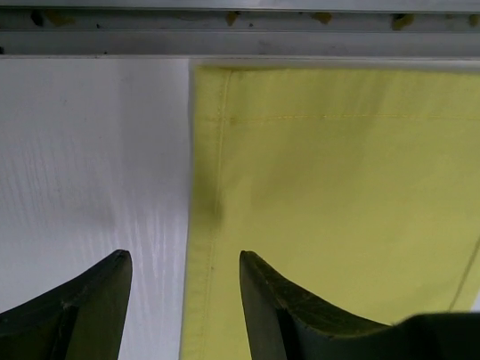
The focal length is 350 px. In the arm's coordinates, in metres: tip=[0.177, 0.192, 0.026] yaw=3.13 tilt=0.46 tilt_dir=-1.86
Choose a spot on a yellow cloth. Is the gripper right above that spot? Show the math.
Yellow cloth: at (340, 174)
Where the gripper would land: (179, 233)
Gap right in the image ≈ 0.079 m
Gap up in the image ≈ 0.026 m
Image right, in the arm's axes = (cos(yaw), sin(yaw)) = (cos(3.13), sin(3.13)) = (-1.000, 0.012)
Image up, in the arm's axes = (-sin(yaw), cos(yaw)) = (-0.012, -1.000)
Move = gap right × image right + gap up × image up = 0.079 × (-1.000, 0.012) + 0.026 × (-0.012, -1.000) = (-0.079, -0.025) m
New position = tip + move = (0.177, 0.192) + (-0.079, -0.025) = (0.098, 0.167) m
Length of the move = √((-0.079)² + (-0.025)²) = 0.083 m
Lined up (within 0.02 m)? 0.083 ≥ 0.02, so no
